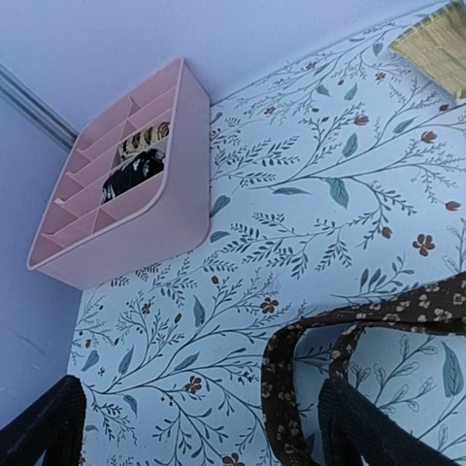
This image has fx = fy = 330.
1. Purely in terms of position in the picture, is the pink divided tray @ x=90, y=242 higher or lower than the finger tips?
Higher.
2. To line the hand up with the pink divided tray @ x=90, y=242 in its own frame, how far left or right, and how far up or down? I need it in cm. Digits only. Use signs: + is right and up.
(-11.0, -6.1)
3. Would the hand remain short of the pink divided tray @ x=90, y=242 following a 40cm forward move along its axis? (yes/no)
No.
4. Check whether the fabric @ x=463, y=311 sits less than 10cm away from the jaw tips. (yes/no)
No.
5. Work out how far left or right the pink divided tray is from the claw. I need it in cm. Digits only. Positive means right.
-11.0
